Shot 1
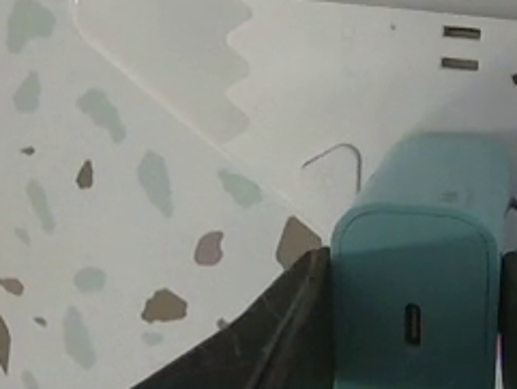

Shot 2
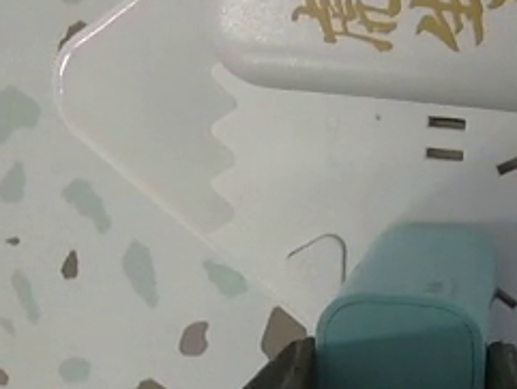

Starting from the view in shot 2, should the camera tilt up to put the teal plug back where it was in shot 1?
no
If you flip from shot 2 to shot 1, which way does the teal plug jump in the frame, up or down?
up
